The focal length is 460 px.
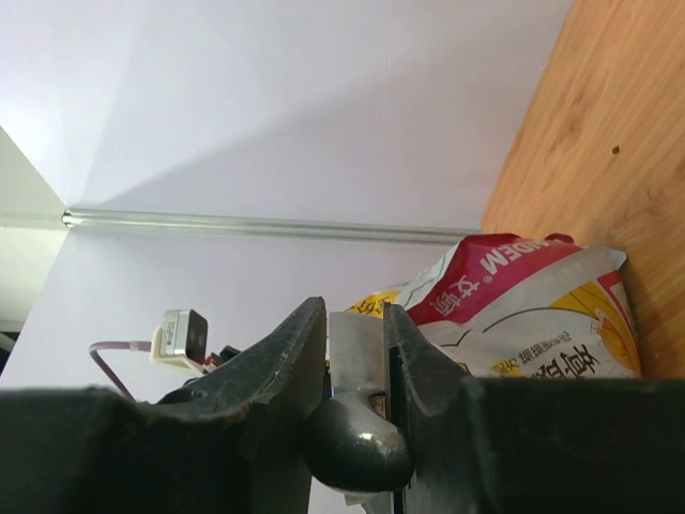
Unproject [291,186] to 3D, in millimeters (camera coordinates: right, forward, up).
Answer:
(-103, 958, 145)

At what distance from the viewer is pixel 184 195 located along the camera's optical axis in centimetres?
101.0

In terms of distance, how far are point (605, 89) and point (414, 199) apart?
500mm

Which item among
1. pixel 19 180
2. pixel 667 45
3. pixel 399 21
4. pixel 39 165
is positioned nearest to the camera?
pixel 667 45

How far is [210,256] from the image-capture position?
1.032 meters

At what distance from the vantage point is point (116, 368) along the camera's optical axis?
87.6cm

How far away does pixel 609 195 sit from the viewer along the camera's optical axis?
1.534 ft

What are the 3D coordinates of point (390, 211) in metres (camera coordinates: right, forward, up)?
(0.106, 1.006, 0.100)

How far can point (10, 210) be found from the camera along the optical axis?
1.222 meters

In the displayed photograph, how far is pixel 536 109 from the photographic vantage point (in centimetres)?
68.9

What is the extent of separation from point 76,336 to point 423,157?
0.763 metres

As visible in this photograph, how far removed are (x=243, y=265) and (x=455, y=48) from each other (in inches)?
24.27

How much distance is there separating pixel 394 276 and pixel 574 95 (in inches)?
21.27

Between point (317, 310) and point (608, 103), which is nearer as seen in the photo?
point (317, 310)

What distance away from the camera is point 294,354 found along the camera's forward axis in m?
0.101

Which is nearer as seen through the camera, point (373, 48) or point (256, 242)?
point (373, 48)

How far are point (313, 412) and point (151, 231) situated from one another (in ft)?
3.477

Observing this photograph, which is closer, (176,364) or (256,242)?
(176,364)

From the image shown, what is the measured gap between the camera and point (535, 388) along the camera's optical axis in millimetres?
33

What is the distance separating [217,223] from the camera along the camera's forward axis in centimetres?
105.4

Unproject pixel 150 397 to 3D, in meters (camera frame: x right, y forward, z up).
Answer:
(-0.344, 0.848, -0.253)

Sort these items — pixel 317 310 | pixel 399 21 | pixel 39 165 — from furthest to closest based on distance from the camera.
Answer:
pixel 39 165 → pixel 399 21 → pixel 317 310

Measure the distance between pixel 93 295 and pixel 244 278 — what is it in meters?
0.309
